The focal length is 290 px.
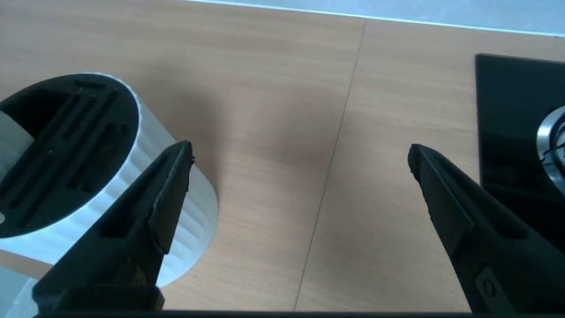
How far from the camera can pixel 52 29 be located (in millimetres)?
688

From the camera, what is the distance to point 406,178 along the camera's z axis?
38.4cm

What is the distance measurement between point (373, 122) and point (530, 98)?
0.232 meters

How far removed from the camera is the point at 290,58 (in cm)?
53.6

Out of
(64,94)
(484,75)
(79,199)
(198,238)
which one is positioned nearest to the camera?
(79,199)

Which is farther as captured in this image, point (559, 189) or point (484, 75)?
point (484, 75)

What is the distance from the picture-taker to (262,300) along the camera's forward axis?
1.063 feet

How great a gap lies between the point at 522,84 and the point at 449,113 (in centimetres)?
12.4

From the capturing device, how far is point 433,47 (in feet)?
1.664

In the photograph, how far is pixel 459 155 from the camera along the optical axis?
0.394 m

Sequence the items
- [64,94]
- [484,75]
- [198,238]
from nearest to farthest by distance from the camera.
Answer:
[64,94] → [198,238] → [484,75]

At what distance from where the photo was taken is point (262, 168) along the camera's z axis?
1.367 feet

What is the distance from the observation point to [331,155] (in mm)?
416

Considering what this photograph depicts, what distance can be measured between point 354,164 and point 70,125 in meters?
0.324

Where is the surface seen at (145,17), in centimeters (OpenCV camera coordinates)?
(-31.4, -32.8, 66.9)

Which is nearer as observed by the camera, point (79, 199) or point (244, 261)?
point (79, 199)

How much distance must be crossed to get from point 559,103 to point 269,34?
487 mm

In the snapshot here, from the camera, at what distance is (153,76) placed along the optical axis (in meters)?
0.552

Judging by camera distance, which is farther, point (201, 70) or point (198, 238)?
point (201, 70)

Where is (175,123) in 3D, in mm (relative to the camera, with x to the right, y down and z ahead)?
(-174, -58, 480)

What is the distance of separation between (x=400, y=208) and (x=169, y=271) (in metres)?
0.285

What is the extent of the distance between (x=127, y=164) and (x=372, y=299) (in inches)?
11.00

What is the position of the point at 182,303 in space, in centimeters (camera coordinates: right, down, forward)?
(-11.2, 16.6, 32.9)
